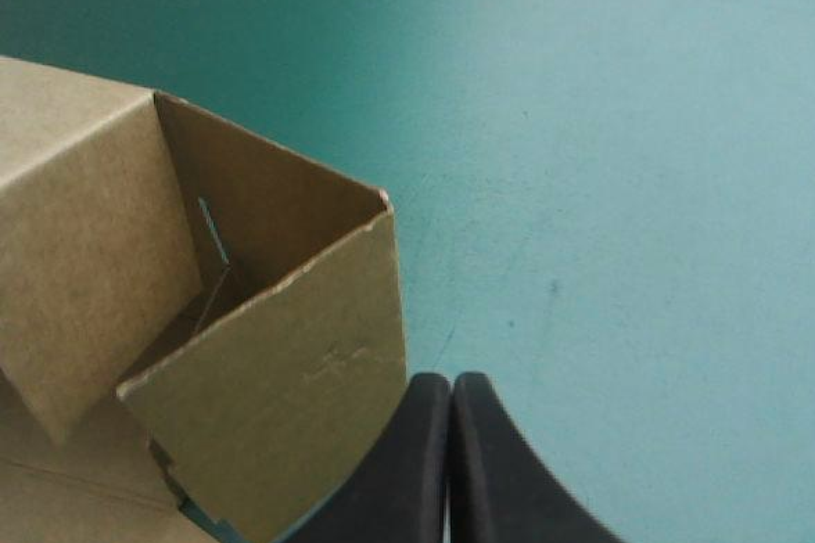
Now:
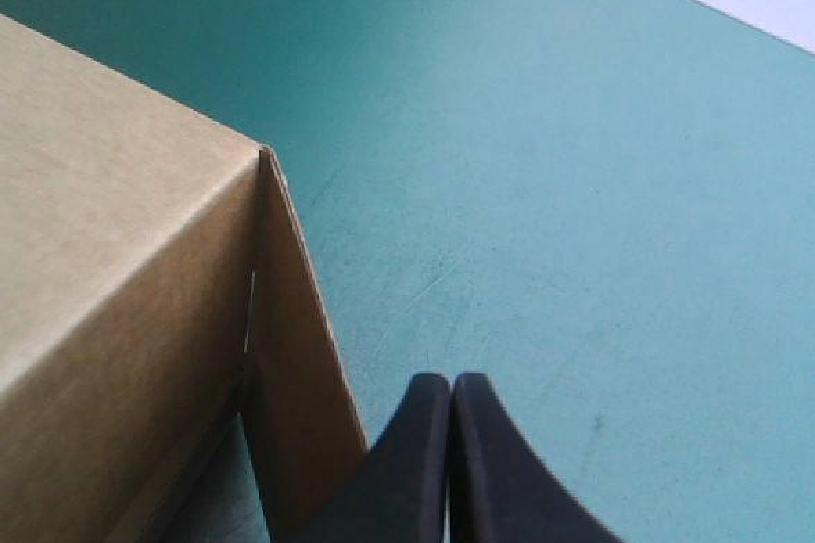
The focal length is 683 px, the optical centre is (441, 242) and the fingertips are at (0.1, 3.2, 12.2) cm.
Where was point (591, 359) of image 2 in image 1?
[540, 241]
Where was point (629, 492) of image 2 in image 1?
[589, 332]
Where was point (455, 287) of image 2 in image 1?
[416, 210]
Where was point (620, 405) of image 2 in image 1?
[571, 270]
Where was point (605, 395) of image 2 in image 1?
[556, 265]
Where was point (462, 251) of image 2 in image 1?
[417, 183]
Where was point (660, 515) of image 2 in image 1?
[619, 344]
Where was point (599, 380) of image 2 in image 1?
[550, 255]
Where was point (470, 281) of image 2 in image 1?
[428, 204]
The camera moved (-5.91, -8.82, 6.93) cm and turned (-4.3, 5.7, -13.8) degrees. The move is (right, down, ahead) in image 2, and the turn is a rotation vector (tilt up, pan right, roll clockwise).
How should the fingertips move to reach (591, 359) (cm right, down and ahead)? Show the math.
Same point in image 1: (540, 241)
Lens distortion: small
Corrected for the turn = (540, 241) rotated by (4.3, -5.7, 13.8) degrees = (476, 206)
Parallax in y = 206 - 359 = -153 px
Pixels from centre = 206 - 242 = -36 px
Depth = (focal length * move down - pixels from centre * move ahead) / parallax = (683 * (-8.82) - (-36) * 6.93) / (-153) = (-6024.06 - (-249.48)) / (-153) = -5774.58 / (-153) = 37.7 cm
Right of the camera = (x - centre x) * depth / focal length = (591 - 441) * 37.7 / 683 = 8.3 cm
Down from the camera = (y - centre y) * depth / focal length = (359 - 242) * 37.7 / 683 = 6.5 cm
Offset = (right, down, depth) - fingertips = (8.3, 6.5, 37.7) - (0.1, 3.2, 12.2) = (8.2, 3.3, 25.5) cm
Between the fingers? no
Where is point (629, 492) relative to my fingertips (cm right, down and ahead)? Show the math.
Same point in image 1: (589, 332)
Lens distortion: small
Corrected for the turn = (589, 332) rotated by (4.3, -5.7, 13.8) degrees = (500, 304)
Parallax in y = 304 - 492 = -188 px
Pixels from centre = 304 - 242 = 62 px
Depth = (focal length * move down - pixels from centre * move ahead) / parallax = (683 * (-8.82) - 62 * 6.93) / (-188) = (-6024.06 - 429.66) / (-188) = -6453.72 / (-188) = 34.3 cm
Right of the camera = (x - centre x) * depth / focal length = (629 - 441) * 34.3 / 683 = 9.4 cm
Down from the camera = (y - centre y) * depth / focal length = (492 - 242) * 34.3 / 683 = 12.6 cm
Offset = (right, down, depth) - fingertips = (9.4, 12.6, 34.3) - (0.1, 3.2, 12.2) = (9.3, 9.4, 22.1) cm
Between the fingers? no
